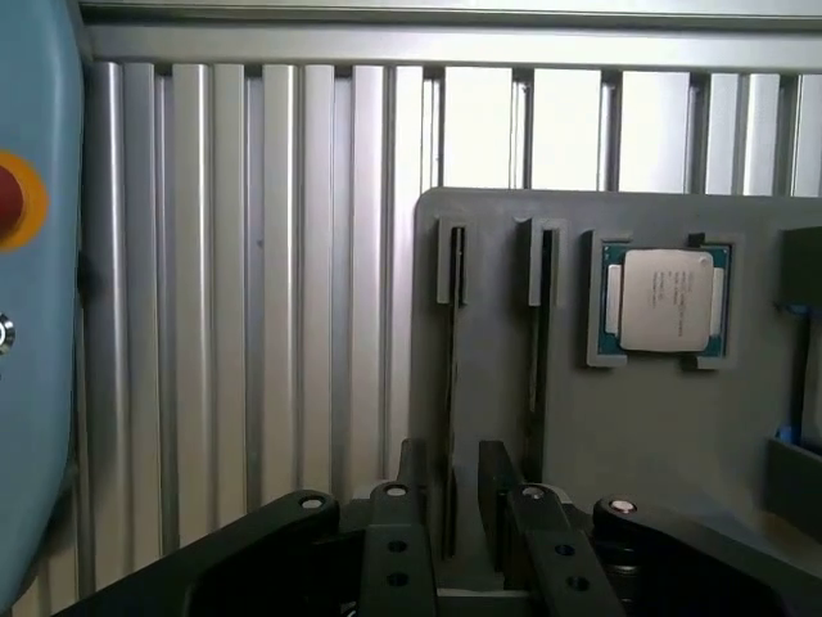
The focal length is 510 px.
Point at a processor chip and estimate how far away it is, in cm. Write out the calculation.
Pixel: (669, 307)
Edges: (667, 250), (667, 351)
Span in pixels = 351 - 250 = 101 px
Physical span ≈ 4.2 cm
Depth = focal length × physical span / span in pixels = 510 × 4.2 / 101 = 21.2 cm
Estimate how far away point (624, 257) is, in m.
0.209
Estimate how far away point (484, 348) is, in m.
0.225
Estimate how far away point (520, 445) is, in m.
0.227
